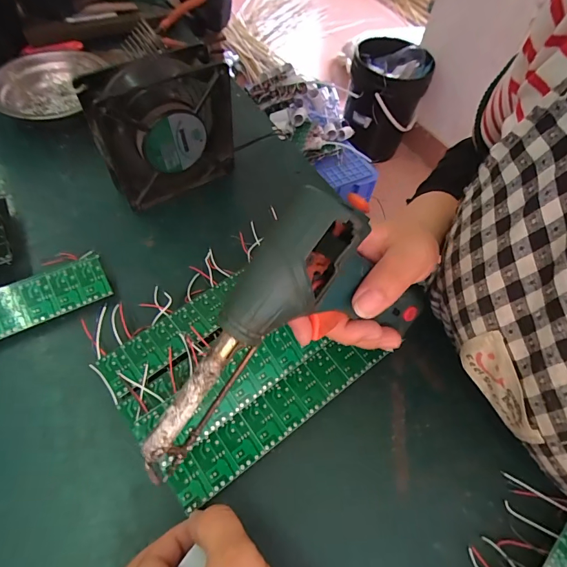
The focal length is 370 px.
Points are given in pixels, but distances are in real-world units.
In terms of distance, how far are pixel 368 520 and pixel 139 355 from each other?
0.648 feet

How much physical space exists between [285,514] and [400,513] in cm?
7.9

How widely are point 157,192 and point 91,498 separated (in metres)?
0.27

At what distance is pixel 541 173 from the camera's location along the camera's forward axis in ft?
0.64

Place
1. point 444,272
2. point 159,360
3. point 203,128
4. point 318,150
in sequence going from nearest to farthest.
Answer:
1. point 444,272
2. point 159,360
3. point 203,128
4. point 318,150

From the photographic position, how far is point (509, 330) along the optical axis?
0.669ft

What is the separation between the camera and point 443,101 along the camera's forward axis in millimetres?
1583

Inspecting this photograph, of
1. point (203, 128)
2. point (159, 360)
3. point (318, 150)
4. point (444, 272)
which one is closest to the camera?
point (444, 272)

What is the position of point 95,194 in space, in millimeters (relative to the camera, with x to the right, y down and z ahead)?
(-190, -90, 378)

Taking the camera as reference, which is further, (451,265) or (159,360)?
(159,360)

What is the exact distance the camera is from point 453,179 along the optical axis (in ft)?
1.09

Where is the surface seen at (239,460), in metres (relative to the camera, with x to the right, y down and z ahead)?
(-0.030, 0.118, 0.250)

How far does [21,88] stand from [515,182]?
52.6 cm

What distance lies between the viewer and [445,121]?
5.480ft

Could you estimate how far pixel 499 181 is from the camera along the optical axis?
21.8cm

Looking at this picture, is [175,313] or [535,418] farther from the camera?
[175,313]

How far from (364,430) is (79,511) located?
0.655 feet

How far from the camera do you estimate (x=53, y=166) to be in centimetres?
39.0

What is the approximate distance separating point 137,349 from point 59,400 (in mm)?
68

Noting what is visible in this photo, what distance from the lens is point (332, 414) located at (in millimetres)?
288

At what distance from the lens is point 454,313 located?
23.8cm

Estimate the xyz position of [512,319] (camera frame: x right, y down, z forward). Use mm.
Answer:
(124, 20, 203)

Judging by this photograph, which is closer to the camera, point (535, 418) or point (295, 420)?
point (535, 418)
